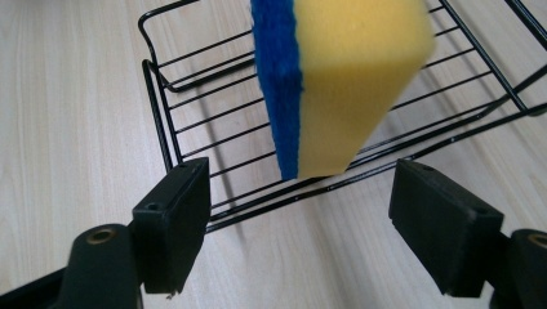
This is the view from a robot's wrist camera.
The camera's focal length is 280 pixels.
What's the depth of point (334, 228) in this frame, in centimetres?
approximately 17.8 cm
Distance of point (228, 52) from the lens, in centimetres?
approximately 23.1 cm
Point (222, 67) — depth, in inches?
approximately 8.9 in
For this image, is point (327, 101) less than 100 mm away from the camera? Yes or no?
yes
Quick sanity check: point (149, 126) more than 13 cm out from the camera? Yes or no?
yes
